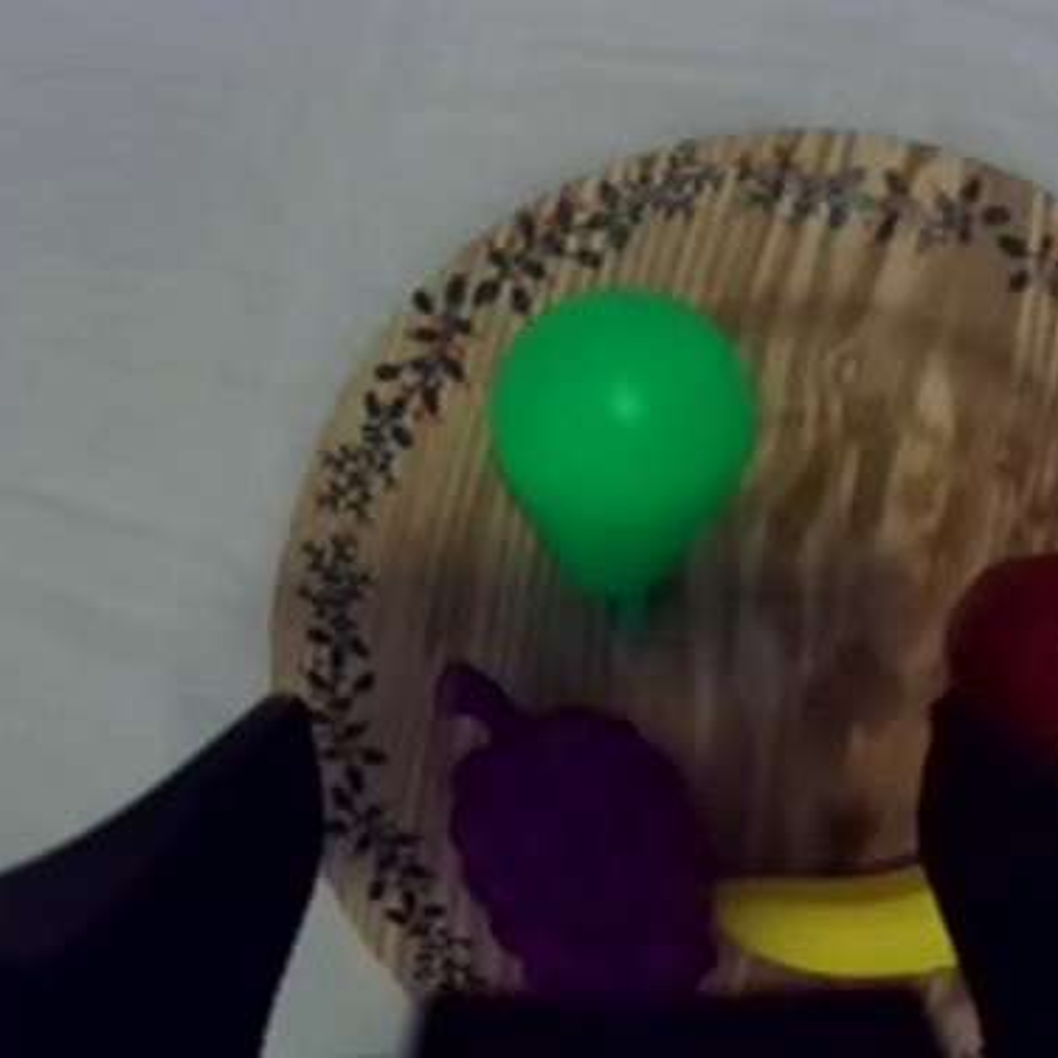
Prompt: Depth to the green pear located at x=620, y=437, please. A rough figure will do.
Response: 27 cm

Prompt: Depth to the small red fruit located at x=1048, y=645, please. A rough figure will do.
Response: 28 cm

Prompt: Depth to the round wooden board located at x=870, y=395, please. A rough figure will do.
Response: 32 cm

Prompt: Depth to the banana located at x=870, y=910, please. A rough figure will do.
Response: 30 cm

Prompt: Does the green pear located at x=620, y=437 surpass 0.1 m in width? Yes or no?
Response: no

